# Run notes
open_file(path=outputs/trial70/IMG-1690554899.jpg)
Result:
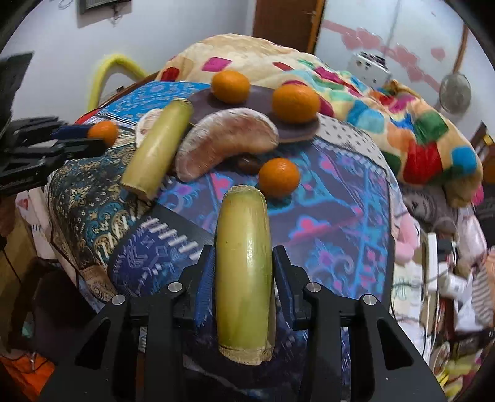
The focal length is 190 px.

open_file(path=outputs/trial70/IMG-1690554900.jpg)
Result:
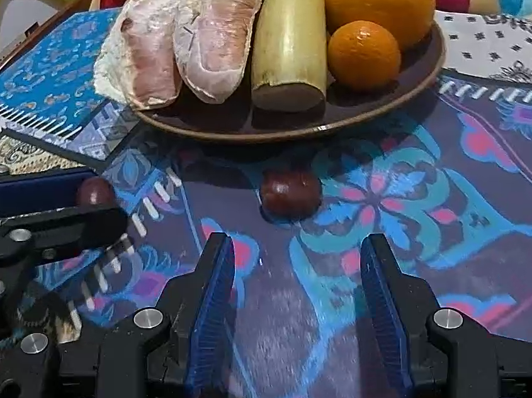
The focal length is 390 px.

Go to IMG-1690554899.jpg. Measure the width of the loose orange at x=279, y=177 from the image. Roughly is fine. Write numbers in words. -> four centimetres
